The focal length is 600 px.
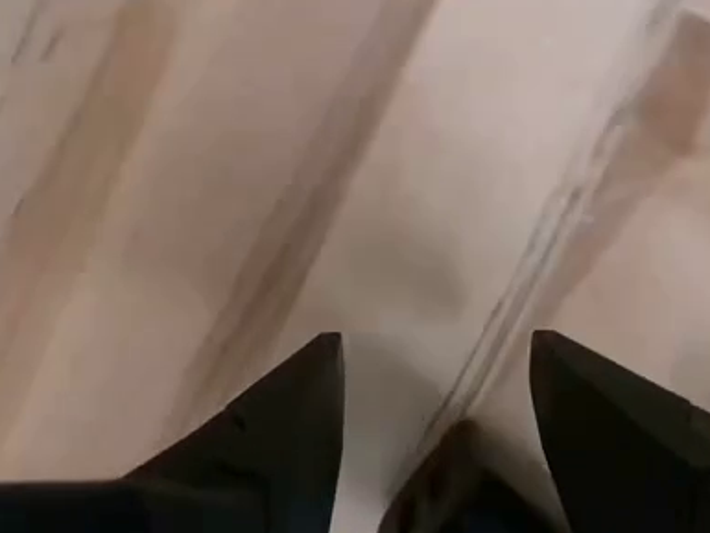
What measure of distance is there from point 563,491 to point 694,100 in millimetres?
81

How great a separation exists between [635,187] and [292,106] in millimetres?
72

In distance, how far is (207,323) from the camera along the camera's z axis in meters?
0.130

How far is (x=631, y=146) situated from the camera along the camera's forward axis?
0.384 feet

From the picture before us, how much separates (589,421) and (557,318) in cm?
4.4

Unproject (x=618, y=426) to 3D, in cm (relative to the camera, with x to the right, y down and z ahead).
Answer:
(3.3, 2.0, 7.2)

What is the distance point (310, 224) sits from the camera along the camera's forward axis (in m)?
0.125

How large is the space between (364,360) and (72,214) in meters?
0.070

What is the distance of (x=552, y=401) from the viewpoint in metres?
0.093

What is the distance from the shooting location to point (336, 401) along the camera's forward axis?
9.3 cm

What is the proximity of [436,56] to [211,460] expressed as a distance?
0.090 m

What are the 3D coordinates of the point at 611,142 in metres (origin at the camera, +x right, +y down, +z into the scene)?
(0.052, -0.025, 0.117)

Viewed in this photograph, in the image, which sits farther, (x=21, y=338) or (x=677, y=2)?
(x=21, y=338)

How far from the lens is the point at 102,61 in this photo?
0.127 metres

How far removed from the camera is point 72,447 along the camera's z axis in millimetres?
137

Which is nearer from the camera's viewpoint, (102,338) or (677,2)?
(677,2)

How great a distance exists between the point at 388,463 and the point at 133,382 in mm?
58

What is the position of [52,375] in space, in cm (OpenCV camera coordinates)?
(-6.6, 2.4, 13.6)

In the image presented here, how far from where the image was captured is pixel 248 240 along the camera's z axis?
0.127m

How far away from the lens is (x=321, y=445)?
0.084 metres
